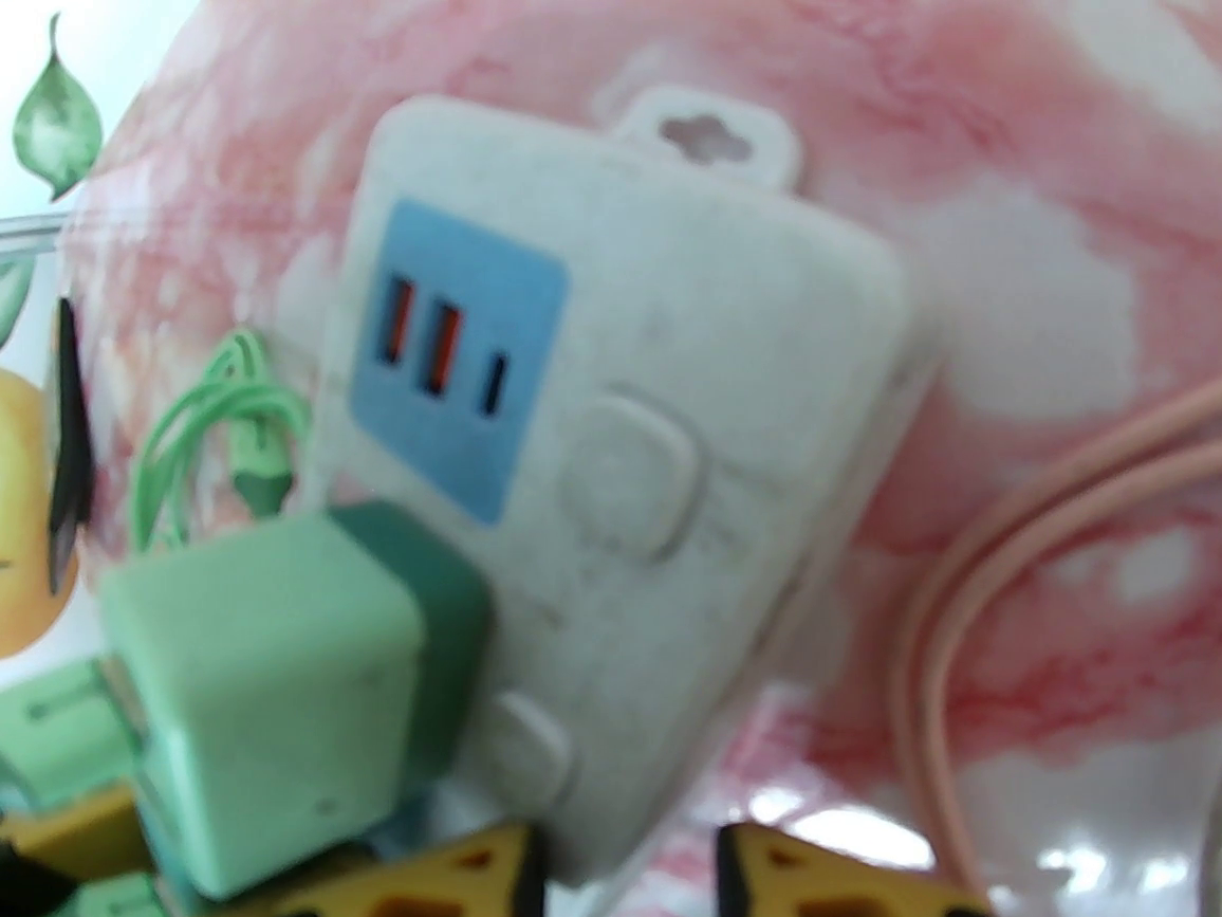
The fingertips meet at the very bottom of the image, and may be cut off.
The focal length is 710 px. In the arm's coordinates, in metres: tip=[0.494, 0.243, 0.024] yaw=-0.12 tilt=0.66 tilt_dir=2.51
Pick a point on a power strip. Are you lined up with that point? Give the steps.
Power strip: pixel (641, 378)
Going straight down, the gripper lands at: (649, 865)
Offset right in the picture ≈ 0.005 m
Offset up in the picture ≈ 0.065 m
Picture right, in the arm's axes = (cos(yaw), sin(yaw)) = (cos(-0.12), sin(-0.12)) = (0.993, -0.120)
Picture up, in the arm's axes = (-sin(yaw), cos(yaw)) = (0.120, 0.993)
Move = offset right × picture right + offset up × picture up = 0.005 × (0.993, -0.120) + 0.065 × (0.120, 0.993) = (0.013, 0.064) m
Goal = tip + move = (0.494, 0.243) + (0.013, 0.064) = (0.507, 0.307) m
Length of the move = √(0.013² + 0.064²) = 0.065 m
Lined up (within 0.02 m)? 0.065 ≥ 0.02, so no
